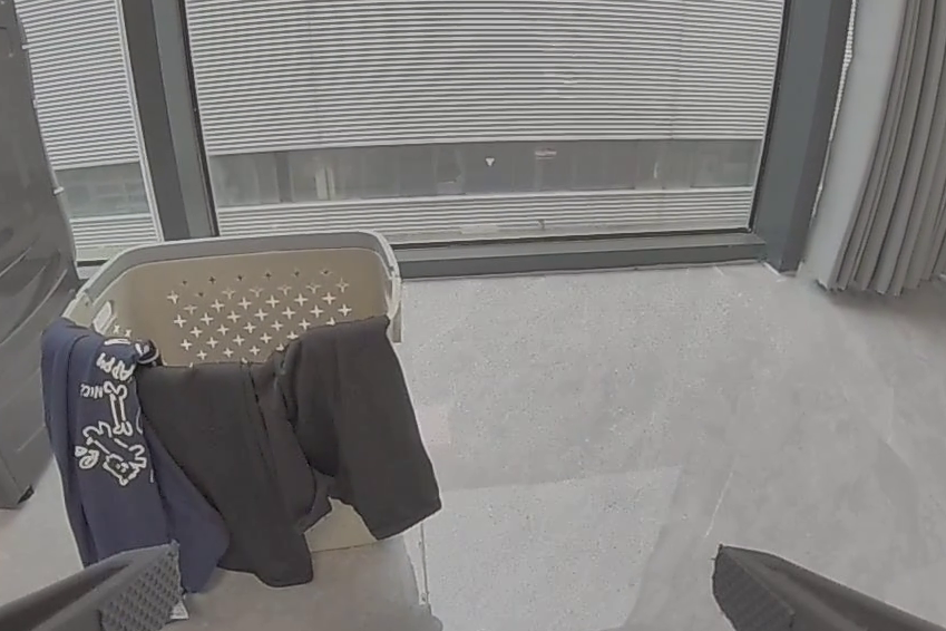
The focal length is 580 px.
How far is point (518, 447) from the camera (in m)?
0.885
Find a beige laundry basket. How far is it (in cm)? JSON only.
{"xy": [211, 301], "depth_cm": 78.9}
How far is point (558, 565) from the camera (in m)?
0.686
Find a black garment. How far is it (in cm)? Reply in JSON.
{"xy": [344, 390], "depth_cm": 54.6}
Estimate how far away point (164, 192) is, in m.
1.173
